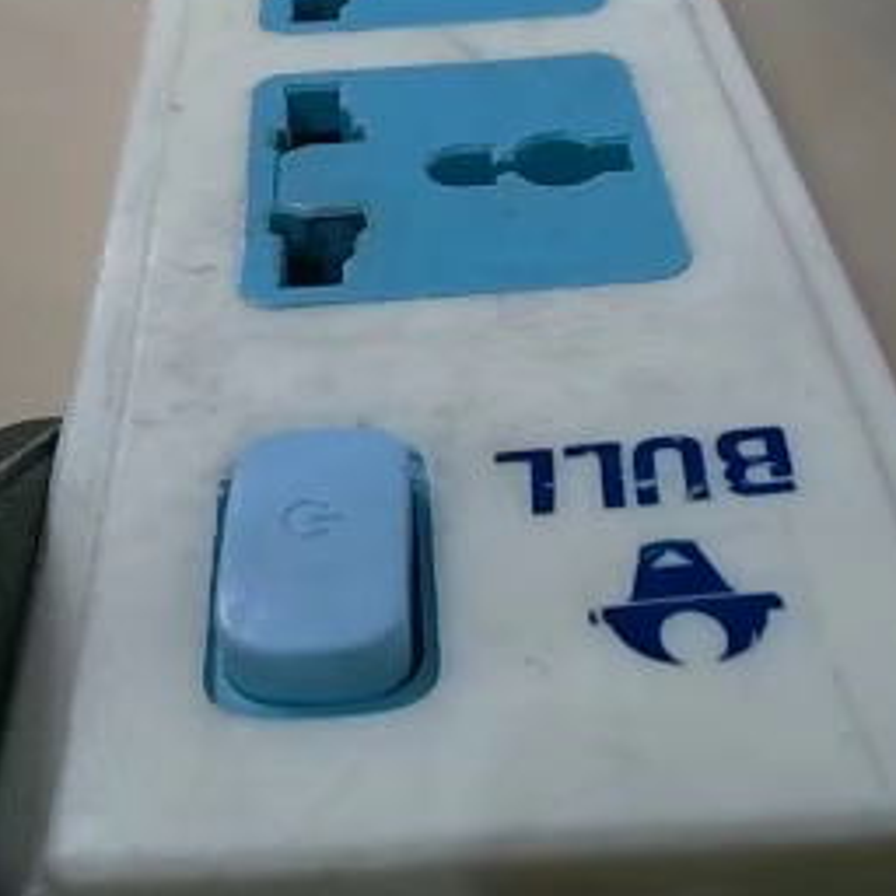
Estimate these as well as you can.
[request] If a tape measure were stretched from the rounded blue switch at <320, 621> to the power strip at <530, 687>, which way would it unroll in the image, left or right?
[reply] Right
[request] After the wrist spins the camera half a turn around its viewing axis, where would the power strip at <530, 687> be relative to the rounded blue switch at <320, 621>: right or left?
[reply] Left
